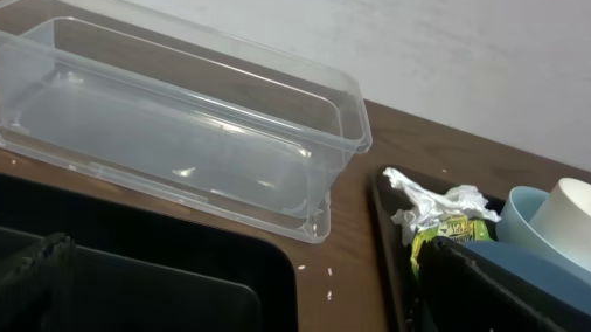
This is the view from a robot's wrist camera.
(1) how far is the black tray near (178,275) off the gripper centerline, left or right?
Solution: Should be 0.05 m left.
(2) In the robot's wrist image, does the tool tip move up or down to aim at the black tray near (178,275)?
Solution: Down.
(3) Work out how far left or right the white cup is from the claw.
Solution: About 0.29 m right.
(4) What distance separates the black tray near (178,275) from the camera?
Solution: Around 0.26 m.
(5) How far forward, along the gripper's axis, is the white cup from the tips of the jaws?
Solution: Close to 0.19 m.
